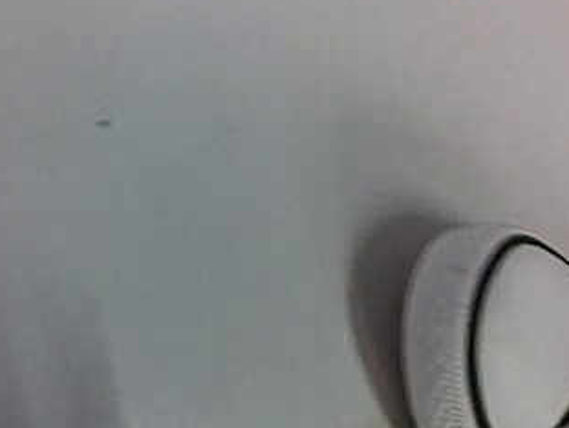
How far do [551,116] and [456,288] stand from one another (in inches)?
6.11

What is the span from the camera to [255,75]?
202mm

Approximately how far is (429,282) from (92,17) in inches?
5.07

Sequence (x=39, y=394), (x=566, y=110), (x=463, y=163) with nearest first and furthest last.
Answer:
(x=39, y=394), (x=463, y=163), (x=566, y=110)

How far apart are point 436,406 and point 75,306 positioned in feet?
0.341

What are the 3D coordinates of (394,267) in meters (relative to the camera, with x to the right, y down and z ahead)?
(0.038, 0.018, 0.212)

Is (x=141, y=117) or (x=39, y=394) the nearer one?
(x=39, y=394)

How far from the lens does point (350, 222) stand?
206 millimetres

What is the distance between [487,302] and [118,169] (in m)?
0.111

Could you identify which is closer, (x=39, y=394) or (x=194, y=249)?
(x=39, y=394)

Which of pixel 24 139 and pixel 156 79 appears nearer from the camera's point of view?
pixel 24 139

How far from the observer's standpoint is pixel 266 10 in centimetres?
21.2

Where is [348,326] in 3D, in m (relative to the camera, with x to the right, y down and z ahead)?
(0.021, 0.036, 0.197)

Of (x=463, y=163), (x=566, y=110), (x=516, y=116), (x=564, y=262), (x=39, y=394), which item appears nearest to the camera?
(x=39, y=394)

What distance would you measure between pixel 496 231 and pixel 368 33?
9.4 cm

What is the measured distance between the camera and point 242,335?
178 millimetres

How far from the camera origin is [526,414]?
0.170 m

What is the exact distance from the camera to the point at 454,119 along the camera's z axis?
9.67 inches

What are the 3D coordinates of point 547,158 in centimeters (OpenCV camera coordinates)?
(12.3, -2.7, 27.4)

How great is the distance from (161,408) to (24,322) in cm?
4.4

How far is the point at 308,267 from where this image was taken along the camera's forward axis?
0.637 ft

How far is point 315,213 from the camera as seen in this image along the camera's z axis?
0.658 feet

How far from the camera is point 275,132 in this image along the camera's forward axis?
20.0 centimetres
